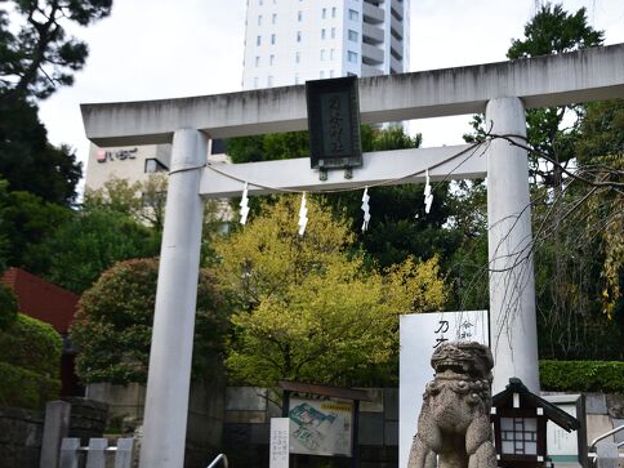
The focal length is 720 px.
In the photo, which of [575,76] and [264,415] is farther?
[264,415]

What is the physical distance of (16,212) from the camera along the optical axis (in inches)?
999

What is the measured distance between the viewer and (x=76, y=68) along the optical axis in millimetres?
27738

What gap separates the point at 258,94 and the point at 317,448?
6.52 metres

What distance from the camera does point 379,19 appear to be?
62.8 m

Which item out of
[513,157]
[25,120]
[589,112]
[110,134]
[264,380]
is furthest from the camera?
[25,120]

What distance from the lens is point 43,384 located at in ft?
39.3

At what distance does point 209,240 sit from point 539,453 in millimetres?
20453

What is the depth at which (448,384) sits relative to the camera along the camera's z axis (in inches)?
239

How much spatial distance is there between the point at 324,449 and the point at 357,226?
34.6ft

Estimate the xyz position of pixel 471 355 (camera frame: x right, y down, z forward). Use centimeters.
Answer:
(137, 104, 611)

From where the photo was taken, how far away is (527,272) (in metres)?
8.13

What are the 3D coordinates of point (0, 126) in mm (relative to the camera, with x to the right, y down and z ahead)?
(-11105, -3819, 26327)

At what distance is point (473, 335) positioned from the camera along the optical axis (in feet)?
34.9

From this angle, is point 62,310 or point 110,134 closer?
point 110,134

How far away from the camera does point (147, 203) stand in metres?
31.2

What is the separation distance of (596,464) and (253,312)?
889 cm

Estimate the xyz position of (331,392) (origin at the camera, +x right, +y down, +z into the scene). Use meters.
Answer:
(0.38, 2.97, 13.41)

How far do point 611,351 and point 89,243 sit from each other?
16.5 metres

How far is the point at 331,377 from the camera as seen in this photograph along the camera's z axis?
15442 millimetres

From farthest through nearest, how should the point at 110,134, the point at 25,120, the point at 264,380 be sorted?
1. the point at 25,120
2. the point at 264,380
3. the point at 110,134

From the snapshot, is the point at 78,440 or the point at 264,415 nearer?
the point at 78,440

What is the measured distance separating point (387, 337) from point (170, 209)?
19.3 feet
